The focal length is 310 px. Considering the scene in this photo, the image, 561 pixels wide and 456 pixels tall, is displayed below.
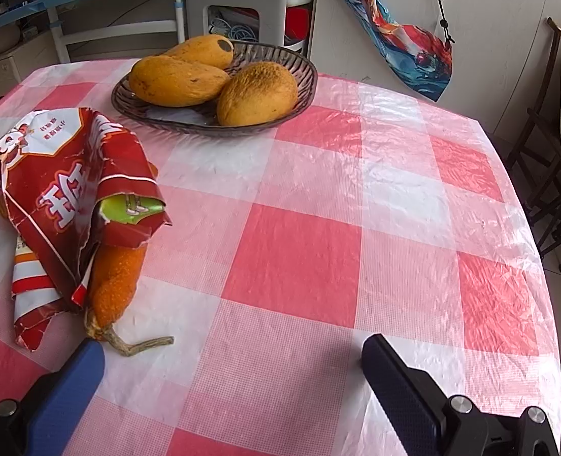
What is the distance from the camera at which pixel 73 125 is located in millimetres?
134

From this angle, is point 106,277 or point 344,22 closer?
point 106,277

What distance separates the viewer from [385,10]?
0.747 meters

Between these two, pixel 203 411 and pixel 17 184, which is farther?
pixel 17 184

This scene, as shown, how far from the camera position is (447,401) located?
2.65 inches

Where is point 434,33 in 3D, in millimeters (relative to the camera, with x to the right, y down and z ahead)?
(520, -629, 775)

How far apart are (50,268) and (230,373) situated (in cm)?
9.2

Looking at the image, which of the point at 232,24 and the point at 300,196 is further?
the point at 232,24

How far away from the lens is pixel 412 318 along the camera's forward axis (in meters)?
0.123

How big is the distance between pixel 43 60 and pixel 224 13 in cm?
84.6

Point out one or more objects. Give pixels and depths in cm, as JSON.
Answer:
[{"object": "table", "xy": [360, 219], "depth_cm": 15.4}, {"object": "orange gourd", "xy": [119, 285], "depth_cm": 9.6}, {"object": "bowl", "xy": [299, 66], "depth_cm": 22.7}]

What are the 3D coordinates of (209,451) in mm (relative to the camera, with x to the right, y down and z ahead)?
(-21, 75, 83)

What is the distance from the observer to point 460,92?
934 mm

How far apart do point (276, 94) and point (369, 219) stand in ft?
0.302

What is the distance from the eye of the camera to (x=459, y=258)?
0.146 m

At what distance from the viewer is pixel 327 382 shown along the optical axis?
104 mm

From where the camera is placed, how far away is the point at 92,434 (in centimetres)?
7.7

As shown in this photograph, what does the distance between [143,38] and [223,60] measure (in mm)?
1244
